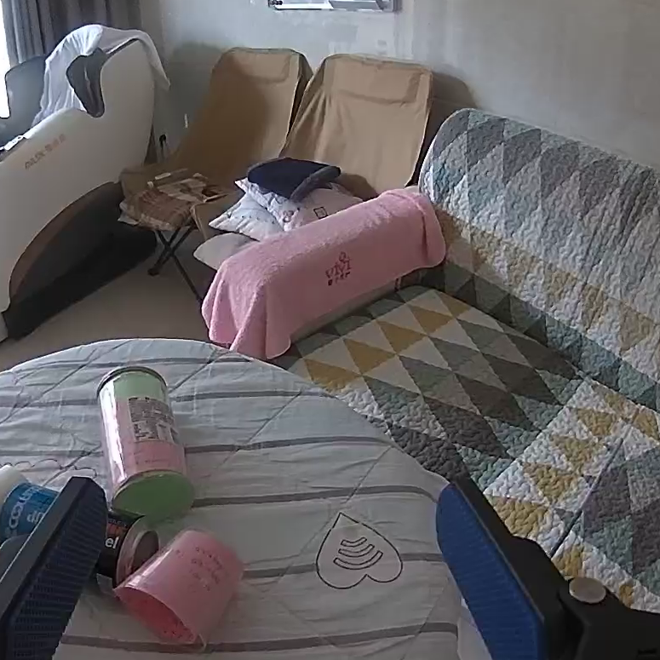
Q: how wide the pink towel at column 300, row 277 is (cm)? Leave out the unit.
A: 19.3
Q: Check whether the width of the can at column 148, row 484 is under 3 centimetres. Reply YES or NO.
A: NO.
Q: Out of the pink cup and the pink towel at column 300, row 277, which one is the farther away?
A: pink towel
